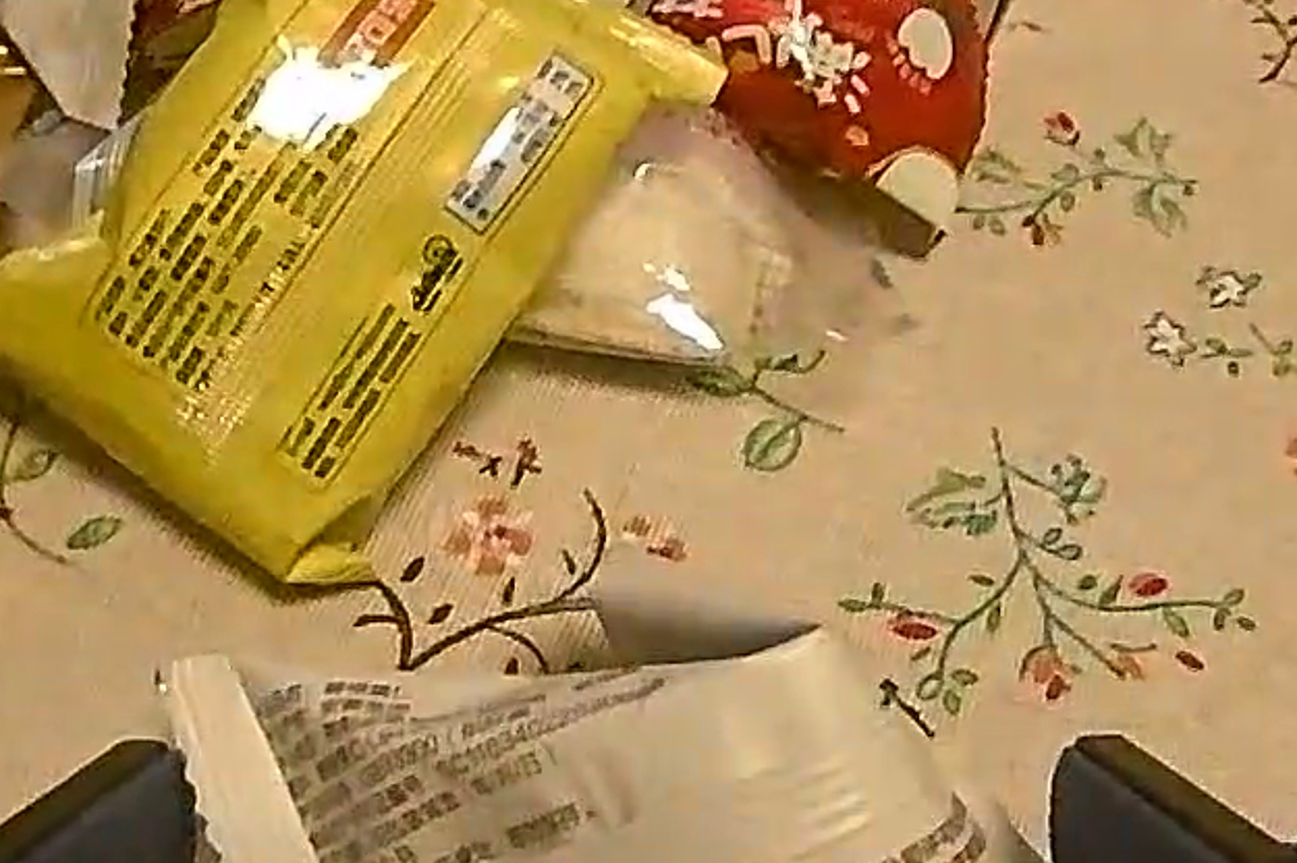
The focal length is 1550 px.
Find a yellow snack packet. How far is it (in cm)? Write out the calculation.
Pixel: (384, 135)
Edges: (170, 83), (507, 328)
Size in the image = sqrt((507 - 170)^2 + (328 - 83)^2) = 417 px
Real size: about 5.1 cm
Depth = focal length * real size / size in the image = 1550 * 5.1 / 417 = 19.0 cm
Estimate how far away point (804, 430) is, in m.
0.214
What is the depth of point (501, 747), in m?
0.135
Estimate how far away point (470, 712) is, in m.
0.139
